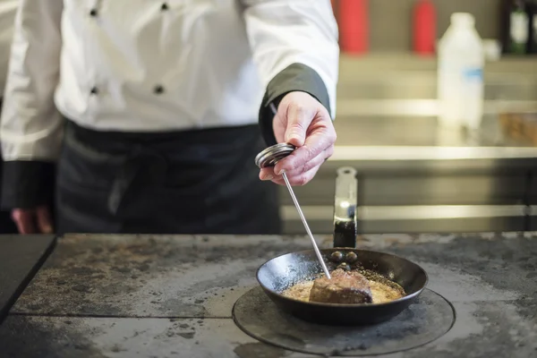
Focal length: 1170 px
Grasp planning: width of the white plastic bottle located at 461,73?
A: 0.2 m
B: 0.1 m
B
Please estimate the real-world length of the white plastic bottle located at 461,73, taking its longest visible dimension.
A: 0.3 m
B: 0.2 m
A
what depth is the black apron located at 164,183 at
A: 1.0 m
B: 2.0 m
B
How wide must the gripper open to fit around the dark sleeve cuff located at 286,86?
0.1 m
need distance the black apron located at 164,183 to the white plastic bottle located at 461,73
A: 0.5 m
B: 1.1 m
B
